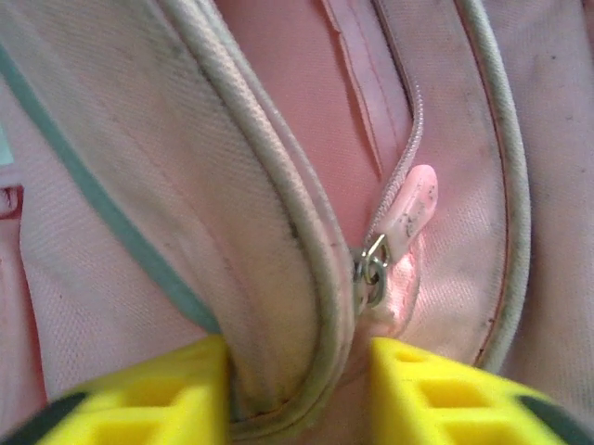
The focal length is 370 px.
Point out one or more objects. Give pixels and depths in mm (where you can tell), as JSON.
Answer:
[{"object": "student bag", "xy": [269, 213], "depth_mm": 74}, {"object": "zip slider", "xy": [371, 273]}]

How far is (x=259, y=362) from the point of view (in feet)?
0.272

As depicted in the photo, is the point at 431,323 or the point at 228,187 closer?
the point at 228,187

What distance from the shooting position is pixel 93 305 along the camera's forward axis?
0.322 feet

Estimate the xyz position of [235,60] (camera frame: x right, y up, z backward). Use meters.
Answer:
(-0.011, 0.030, -0.066)

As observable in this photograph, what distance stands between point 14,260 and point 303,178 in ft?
0.293

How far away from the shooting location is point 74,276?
9.8 cm

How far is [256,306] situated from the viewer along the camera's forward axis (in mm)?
83

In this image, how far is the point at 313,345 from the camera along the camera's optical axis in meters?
0.082

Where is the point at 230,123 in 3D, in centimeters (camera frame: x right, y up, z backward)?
(-1.2, 1.9, -6.8)

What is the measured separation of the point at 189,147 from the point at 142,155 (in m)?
0.013

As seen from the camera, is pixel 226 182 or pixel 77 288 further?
pixel 77 288

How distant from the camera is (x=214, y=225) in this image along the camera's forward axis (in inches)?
3.15

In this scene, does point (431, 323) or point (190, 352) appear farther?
point (431, 323)

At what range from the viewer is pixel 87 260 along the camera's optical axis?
0.097 m

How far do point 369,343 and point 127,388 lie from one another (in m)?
0.056

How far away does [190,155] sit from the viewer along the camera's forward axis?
2.91 inches
